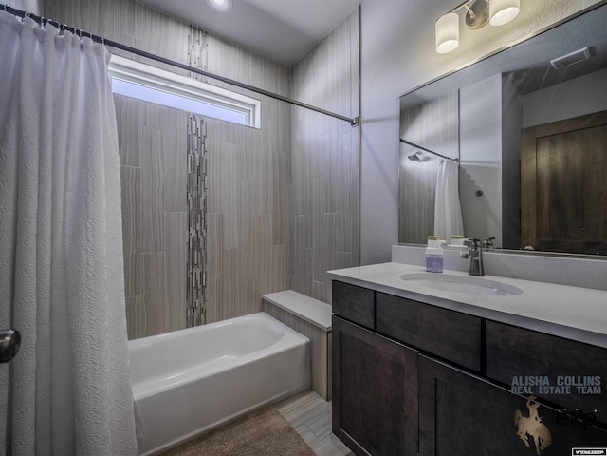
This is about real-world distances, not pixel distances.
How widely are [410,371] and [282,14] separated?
2375 mm

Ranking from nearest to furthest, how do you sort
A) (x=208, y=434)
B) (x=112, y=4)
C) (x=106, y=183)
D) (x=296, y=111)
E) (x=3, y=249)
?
(x=3, y=249)
(x=106, y=183)
(x=208, y=434)
(x=112, y=4)
(x=296, y=111)

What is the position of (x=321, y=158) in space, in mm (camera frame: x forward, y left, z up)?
(2145, -151, 600)

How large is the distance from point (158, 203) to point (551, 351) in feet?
6.95

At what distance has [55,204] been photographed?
944 mm

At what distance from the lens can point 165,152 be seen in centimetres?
185

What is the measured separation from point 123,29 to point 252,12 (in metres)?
0.91

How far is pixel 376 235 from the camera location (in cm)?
172

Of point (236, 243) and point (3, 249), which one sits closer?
point (3, 249)

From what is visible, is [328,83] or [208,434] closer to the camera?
[208,434]

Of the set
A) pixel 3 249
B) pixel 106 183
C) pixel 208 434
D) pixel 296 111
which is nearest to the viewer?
pixel 3 249

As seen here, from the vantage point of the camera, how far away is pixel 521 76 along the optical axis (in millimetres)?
1075

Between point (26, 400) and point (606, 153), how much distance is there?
220 cm

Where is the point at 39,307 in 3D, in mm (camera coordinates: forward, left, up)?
(901, 955, -286)

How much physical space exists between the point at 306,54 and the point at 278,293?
7.34ft

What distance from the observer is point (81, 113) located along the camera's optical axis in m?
1.04

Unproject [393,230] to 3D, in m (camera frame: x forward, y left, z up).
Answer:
(1.61, -0.58, -0.02)

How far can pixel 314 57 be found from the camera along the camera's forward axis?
7.28 ft

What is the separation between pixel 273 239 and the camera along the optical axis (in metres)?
2.38

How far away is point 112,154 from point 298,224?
1550 millimetres

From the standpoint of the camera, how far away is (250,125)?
2.31 meters

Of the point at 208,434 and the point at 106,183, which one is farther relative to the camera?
the point at 208,434

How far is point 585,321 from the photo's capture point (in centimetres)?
58
